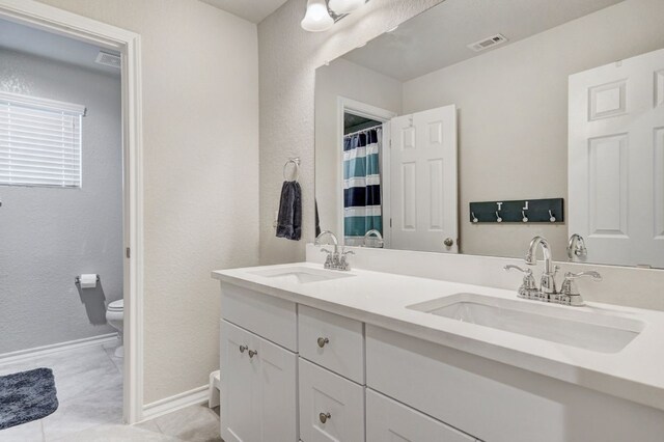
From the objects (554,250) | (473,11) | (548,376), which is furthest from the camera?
(473,11)

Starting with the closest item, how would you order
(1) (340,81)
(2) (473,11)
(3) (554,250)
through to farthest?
(3) (554,250) → (2) (473,11) → (1) (340,81)

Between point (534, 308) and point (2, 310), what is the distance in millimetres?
3593

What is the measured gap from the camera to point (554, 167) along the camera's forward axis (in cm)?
118

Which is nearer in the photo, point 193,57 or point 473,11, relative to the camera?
point 473,11

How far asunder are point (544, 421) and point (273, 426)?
1.01 meters

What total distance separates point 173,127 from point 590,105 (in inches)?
79.6

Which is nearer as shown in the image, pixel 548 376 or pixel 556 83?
pixel 548 376

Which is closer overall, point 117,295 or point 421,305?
point 421,305

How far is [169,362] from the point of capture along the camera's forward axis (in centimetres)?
209

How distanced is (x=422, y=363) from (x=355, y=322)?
0.76ft

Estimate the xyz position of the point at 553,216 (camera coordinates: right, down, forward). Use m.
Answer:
(0.73, -0.02, 1.17)

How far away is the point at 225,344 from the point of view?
1701 mm

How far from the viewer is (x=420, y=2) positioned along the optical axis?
1.56m

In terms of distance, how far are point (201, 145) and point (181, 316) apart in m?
1.06

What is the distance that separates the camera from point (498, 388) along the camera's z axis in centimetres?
72

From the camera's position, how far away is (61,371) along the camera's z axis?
103 inches

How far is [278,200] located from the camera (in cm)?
234

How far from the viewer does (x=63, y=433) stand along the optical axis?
184 cm

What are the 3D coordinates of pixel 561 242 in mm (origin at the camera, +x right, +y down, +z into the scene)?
(745, 69, 1157)

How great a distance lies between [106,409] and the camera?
2088 mm

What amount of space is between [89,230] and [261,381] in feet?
8.53

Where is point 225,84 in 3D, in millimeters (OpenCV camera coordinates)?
(-700, -898, 2348)
